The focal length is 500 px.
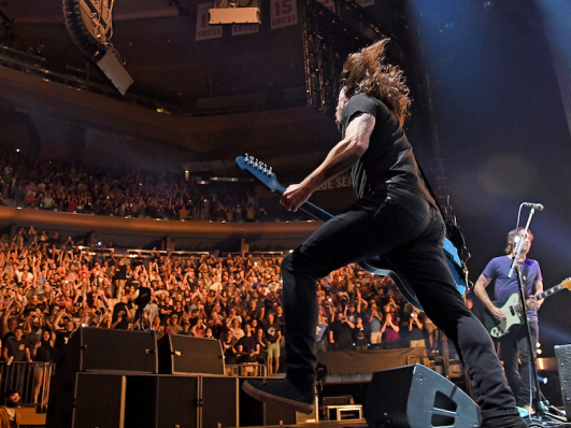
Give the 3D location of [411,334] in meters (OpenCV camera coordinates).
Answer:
(2.17, 2.09, 8.75)

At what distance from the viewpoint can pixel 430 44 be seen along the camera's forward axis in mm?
10265

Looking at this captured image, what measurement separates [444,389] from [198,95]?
17826 mm

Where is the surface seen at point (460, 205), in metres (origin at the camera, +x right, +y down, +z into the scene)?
(3.18, -0.14, 9.27)

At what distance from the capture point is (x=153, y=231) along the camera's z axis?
16.5 metres

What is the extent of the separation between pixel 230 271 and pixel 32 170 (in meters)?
7.80

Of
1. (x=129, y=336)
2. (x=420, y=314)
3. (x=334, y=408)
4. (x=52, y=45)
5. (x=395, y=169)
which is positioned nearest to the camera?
(x=395, y=169)

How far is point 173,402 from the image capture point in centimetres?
459

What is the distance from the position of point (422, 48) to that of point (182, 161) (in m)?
12.0

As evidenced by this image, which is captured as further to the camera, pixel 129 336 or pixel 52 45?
pixel 52 45

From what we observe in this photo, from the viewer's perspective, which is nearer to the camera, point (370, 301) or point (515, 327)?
point (515, 327)

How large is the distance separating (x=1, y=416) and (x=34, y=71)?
12918 mm

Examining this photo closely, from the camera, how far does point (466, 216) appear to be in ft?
30.0

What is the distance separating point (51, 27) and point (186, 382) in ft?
52.1

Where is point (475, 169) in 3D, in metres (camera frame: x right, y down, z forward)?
(3.38, -0.79, 9.12)

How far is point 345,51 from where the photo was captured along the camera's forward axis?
979cm

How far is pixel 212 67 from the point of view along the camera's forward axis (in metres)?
18.8

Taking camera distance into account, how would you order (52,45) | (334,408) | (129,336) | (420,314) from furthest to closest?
(52,45), (420,314), (334,408), (129,336)

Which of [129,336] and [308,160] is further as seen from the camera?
[308,160]

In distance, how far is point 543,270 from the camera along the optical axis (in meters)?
8.22

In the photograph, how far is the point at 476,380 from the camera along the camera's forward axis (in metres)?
1.70

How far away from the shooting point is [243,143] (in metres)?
19.4

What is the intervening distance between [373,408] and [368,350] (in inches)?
198
